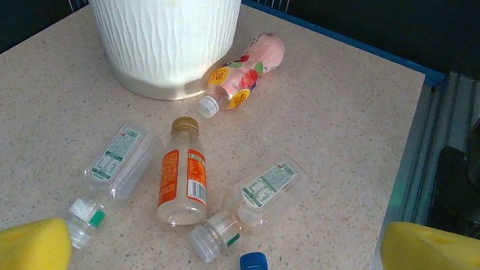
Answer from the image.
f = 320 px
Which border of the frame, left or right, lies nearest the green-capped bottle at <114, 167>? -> left
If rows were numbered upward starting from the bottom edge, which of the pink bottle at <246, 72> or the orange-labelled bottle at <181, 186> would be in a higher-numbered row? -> the pink bottle
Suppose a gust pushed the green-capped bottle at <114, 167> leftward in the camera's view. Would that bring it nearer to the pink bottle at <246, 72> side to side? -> no
